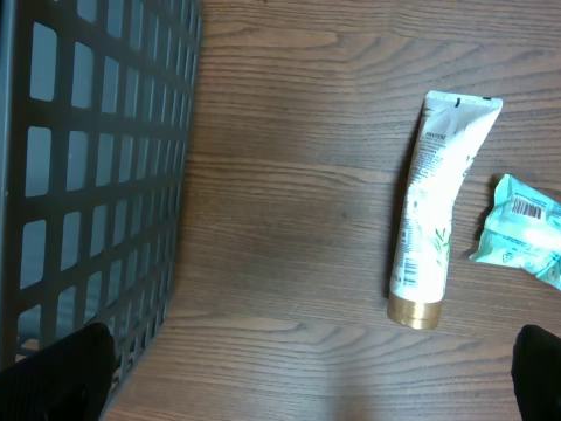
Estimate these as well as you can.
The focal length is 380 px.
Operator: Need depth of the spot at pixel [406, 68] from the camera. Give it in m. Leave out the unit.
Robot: 0.343
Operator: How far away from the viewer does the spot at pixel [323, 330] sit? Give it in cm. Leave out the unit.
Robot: 38.8
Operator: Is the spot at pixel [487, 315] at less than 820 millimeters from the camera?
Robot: yes
